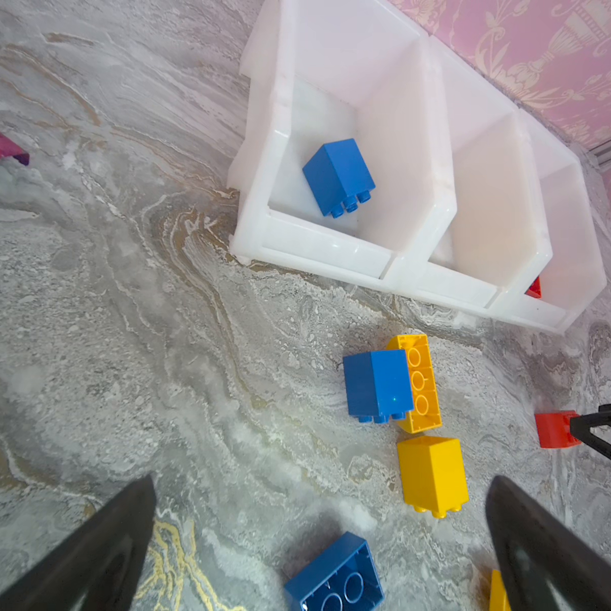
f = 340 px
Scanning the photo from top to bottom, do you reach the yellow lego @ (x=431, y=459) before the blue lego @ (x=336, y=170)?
no
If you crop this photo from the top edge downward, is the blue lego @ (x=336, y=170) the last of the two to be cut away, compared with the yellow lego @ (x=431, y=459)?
no
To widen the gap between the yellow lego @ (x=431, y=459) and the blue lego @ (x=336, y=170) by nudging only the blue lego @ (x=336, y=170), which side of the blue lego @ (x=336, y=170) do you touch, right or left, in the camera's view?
right
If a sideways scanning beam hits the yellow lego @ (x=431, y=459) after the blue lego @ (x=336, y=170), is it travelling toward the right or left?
right
